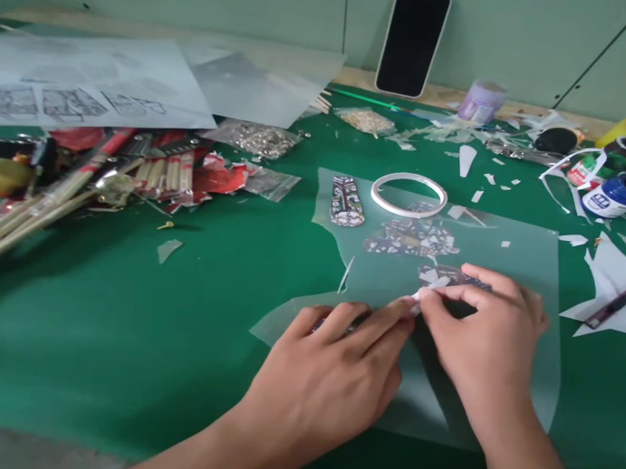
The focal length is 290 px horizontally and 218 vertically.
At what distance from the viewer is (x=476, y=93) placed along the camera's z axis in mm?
411

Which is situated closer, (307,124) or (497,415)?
(497,415)

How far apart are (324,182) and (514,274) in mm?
243

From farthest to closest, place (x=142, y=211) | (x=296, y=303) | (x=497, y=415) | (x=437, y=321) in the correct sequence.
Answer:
(x=142, y=211) > (x=296, y=303) > (x=437, y=321) > (x=497, y=415)

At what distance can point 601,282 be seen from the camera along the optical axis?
252 millimetres

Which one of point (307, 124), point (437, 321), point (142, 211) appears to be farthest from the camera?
point (307, 124)

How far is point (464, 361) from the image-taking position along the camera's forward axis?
0.549 feet

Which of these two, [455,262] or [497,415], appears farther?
[455,262]

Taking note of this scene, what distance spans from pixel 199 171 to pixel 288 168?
0.297ft

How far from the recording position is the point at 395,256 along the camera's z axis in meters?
0.275

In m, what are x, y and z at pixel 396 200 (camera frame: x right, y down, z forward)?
(0.094, -0.051, 0.323)

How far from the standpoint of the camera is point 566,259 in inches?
10.73

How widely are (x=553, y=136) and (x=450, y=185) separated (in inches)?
8.90

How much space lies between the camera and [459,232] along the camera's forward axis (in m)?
0.296

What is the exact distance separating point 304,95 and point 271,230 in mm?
277

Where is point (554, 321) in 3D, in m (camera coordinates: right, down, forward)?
(0.222, 0.105, 0.224)

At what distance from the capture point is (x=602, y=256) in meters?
0.275

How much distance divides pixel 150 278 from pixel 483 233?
32.1cm

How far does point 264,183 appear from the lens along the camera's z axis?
0.333m

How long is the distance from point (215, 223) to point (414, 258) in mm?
194

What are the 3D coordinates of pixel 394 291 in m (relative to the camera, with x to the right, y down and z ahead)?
(0.072, 0.067, 0.248)

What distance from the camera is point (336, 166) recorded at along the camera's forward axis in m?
0.364
